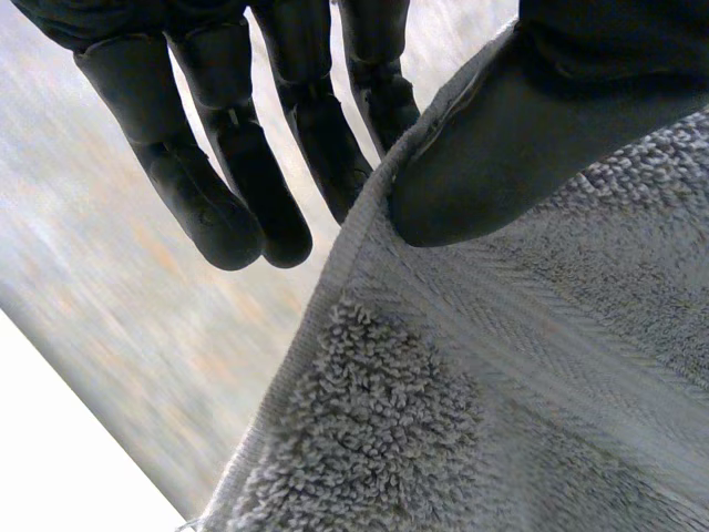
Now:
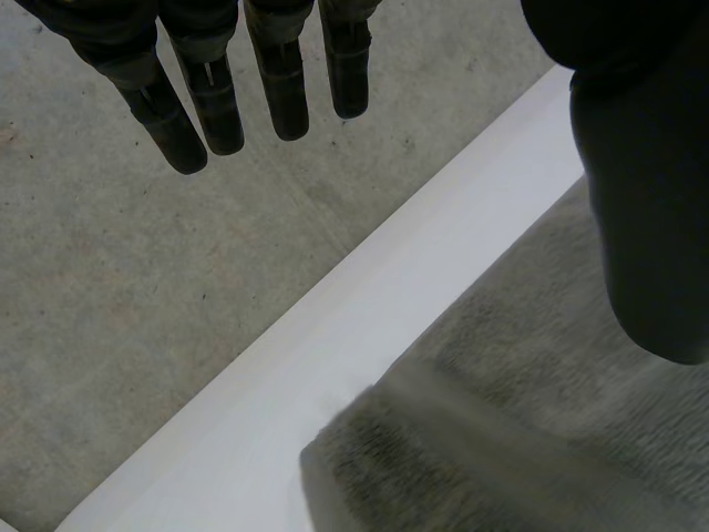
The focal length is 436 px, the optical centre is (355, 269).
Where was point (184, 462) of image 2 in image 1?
out of view
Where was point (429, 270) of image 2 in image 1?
out of view
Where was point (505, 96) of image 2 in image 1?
out of view
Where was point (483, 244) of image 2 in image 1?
out of view
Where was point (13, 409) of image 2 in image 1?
out of view
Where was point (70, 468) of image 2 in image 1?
out of view
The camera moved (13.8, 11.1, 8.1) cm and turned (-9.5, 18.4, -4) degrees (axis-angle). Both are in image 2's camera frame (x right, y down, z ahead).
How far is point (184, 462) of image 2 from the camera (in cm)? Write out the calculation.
Same point in image 1: out of view, so can't triangulate
Estimated depth ≈ 44.7 cm
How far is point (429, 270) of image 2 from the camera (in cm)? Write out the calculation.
Same point in image 1: out of view, so can't triangulate
Estimated depth ≈ 43.4 cm
